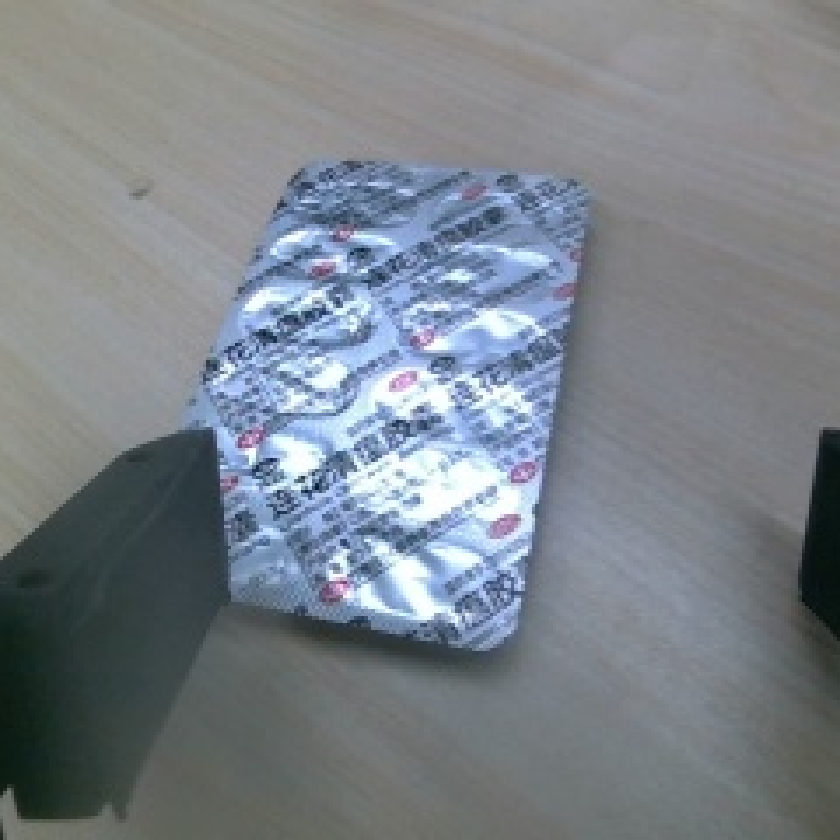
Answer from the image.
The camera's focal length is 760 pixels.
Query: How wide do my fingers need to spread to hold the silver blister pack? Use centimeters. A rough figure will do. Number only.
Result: 6
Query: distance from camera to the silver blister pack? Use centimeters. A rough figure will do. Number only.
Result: 12
